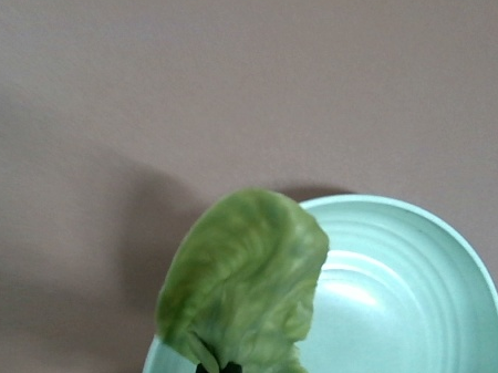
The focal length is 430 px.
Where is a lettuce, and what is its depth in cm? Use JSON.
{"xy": [236, 297], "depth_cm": 14.9}
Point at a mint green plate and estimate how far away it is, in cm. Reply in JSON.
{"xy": [403, 349], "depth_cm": 22.9}
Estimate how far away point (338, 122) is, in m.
0.211
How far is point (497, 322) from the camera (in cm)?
22.6
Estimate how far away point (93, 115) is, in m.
0.179
